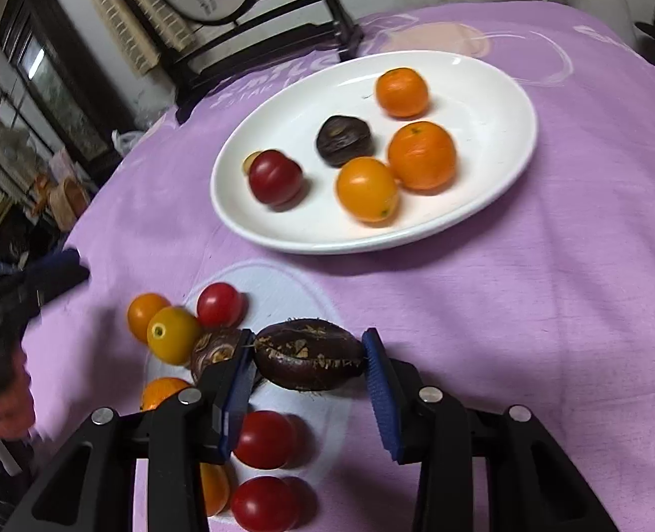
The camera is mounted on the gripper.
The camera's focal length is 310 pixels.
Looking at this photo, what's the depth of pixel (123,293)?
10.1 inches.
Looking at this photo, what's the depth of pixel (382,217)?
6.6 inches.
Looking at this photo, what's the depth of pixel (71,347)?
9.9 inches.
